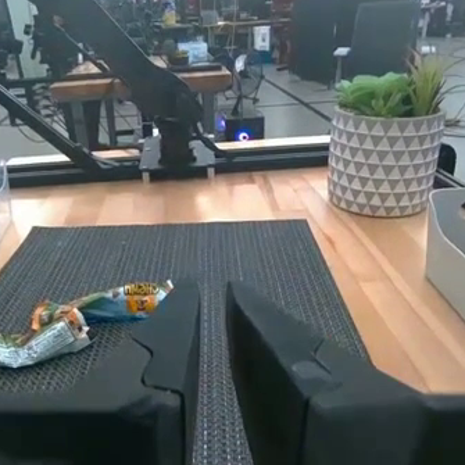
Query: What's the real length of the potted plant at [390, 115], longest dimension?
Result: 17.0 cm
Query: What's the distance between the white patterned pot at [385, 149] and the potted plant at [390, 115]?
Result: 4.2 cm
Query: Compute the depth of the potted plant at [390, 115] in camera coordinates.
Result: 52.9 cm
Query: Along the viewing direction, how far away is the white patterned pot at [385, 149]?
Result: 52.4 cm
